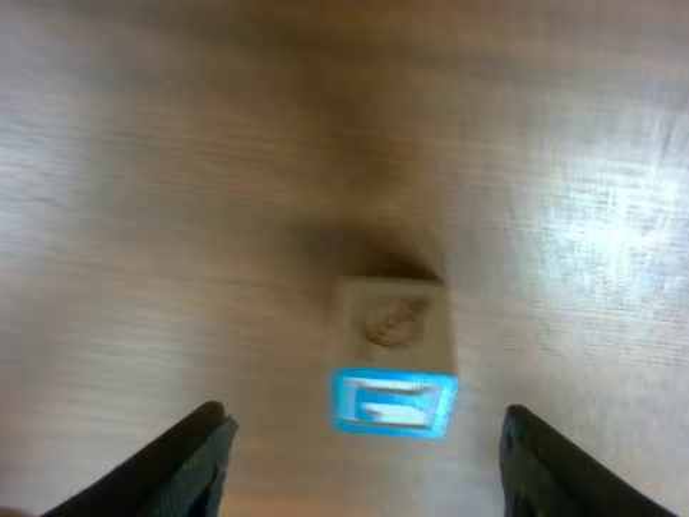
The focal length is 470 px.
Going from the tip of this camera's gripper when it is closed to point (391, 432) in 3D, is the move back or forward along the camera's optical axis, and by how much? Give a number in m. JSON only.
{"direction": "forward", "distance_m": 0.032}

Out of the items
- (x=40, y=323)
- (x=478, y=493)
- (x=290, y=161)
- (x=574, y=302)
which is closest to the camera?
(x=290, y=161)

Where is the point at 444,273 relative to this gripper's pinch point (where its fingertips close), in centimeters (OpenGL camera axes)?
(2.4, 3.0, -3.4)

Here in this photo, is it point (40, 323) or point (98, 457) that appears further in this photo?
point (98, 457)

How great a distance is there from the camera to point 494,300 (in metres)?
0.134

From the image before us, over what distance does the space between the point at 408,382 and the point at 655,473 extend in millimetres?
159

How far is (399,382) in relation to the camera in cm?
11.2

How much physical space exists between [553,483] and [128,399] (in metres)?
0.170

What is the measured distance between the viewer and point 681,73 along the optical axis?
3.47 inches

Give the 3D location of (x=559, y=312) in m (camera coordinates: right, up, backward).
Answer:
(0.064, -0.016, -0.135)

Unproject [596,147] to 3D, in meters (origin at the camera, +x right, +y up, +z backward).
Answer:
(0.056, 0.025, -0.100)

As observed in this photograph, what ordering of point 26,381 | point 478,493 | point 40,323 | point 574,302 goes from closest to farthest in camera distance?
point 574,302
point 40,323
point 26,381
point 478,493

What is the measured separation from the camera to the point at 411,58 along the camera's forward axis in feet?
0.300

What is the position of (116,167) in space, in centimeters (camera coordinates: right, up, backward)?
(-5.5, 2.2, -11.5)

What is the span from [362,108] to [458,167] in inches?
1.03

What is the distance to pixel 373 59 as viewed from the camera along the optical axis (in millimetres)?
92

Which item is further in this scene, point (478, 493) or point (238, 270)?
point (478, 493)

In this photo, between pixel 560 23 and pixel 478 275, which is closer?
pixel 560 23

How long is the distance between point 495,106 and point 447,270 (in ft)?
0.156

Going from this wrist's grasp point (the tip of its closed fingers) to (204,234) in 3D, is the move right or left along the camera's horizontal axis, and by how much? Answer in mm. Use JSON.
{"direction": "left", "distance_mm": 41}

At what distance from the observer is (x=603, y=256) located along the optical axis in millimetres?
120

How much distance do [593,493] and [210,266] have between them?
10.7 cm

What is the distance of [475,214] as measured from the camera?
11.5cm

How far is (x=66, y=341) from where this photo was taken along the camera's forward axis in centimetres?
16.5

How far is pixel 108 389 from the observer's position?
185 mm

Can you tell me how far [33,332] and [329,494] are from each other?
0.509 feet

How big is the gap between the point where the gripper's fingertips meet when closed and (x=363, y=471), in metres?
0.137
